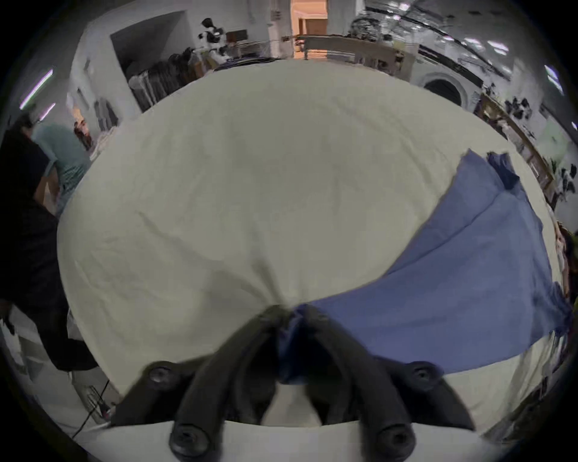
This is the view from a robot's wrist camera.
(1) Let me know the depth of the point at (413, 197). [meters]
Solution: Roughly 0.155 m
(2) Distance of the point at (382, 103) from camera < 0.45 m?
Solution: Yes
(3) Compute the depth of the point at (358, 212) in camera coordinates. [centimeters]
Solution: Roughly 14.5 cm
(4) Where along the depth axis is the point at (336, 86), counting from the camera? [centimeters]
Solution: Roughly 27.4 cm
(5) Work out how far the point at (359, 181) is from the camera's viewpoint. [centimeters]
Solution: Roughly 15.4 cm
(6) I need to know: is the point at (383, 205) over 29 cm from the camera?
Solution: No
